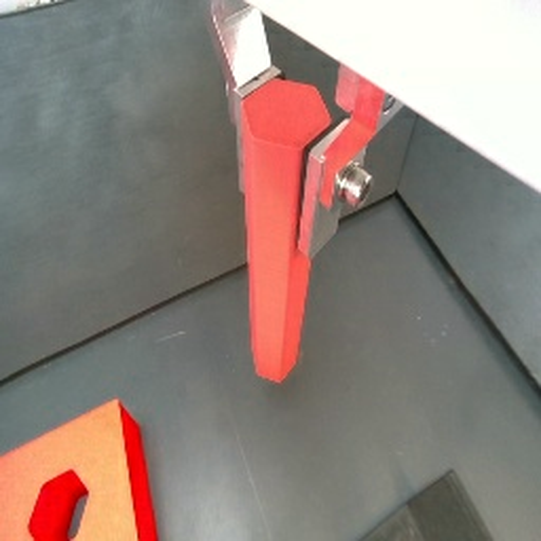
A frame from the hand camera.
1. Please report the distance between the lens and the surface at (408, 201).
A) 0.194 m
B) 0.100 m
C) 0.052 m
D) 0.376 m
D
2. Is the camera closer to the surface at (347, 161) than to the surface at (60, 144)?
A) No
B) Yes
B
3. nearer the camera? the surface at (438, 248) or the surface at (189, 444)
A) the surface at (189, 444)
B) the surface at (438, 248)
A
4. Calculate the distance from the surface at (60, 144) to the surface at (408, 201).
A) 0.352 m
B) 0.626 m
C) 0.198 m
A
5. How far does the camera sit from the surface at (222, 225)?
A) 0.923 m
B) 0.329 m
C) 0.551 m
B
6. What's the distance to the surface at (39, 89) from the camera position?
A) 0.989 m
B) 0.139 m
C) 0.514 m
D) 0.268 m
D
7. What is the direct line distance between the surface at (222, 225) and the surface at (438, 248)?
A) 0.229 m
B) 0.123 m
A
